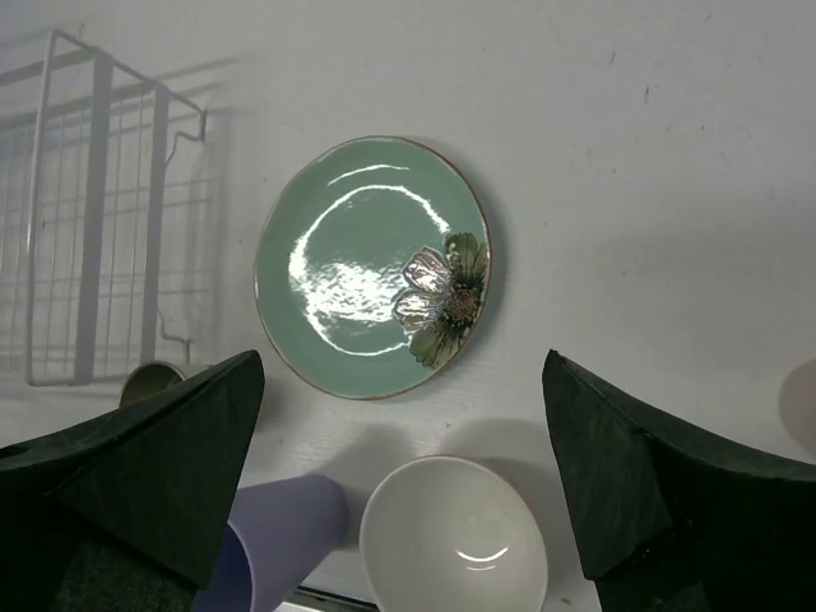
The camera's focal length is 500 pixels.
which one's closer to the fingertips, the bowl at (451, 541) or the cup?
the cup
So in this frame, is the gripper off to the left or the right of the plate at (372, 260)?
right
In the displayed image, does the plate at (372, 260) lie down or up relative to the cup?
up
